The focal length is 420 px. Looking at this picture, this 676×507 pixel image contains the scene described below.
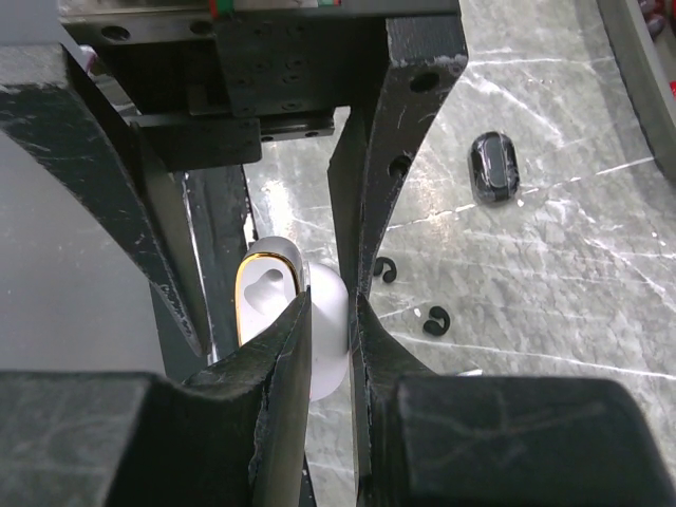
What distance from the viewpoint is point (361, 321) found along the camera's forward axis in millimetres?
112

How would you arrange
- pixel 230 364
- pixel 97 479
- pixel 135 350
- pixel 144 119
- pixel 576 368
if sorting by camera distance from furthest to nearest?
1. pixel 135 350
2. pixel 576 368
3. pixel 144 119
4. pixel 230 364
5. pixel 97 479

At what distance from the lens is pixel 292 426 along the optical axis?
0.088 meters

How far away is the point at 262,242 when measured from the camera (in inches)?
6.04

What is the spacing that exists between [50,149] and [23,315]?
0.432m

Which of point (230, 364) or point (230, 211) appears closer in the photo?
point (230, 364)

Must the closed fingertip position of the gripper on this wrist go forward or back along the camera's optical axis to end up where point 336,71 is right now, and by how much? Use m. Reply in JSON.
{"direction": "back", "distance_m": 0.028}

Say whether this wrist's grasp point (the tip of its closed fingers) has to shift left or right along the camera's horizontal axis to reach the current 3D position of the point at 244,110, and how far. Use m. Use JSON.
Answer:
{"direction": "left", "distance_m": 0.027}

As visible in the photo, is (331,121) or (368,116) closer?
(368,116)

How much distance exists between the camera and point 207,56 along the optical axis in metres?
0.124

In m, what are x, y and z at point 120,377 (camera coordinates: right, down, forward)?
(-0.019, 0.011, 0.034)

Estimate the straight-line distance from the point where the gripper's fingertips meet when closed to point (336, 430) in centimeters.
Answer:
27.6

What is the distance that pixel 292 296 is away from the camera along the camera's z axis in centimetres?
14.7

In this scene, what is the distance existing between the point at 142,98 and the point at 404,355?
11.5 centimetres

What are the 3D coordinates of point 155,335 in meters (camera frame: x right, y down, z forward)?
(-0.189, 0.084, 0.411)

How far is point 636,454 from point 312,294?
0.367 feet

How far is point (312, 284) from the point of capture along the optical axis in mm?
139

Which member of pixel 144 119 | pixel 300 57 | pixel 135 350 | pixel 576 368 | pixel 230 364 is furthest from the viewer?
pixel 135 350

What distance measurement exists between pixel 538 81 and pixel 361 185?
35.8 cm

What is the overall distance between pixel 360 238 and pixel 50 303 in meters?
0.421

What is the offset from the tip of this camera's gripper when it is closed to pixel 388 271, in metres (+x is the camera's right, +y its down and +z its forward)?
(0.045, 0.001, 0.242)

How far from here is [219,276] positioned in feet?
1.355

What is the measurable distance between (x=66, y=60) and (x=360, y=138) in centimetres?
7.9

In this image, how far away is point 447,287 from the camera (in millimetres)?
390

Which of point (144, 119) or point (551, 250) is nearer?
point (144, 119)

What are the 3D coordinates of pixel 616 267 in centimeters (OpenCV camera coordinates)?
(24.7, 1.5, 37.5)

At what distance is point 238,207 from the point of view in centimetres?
42.2
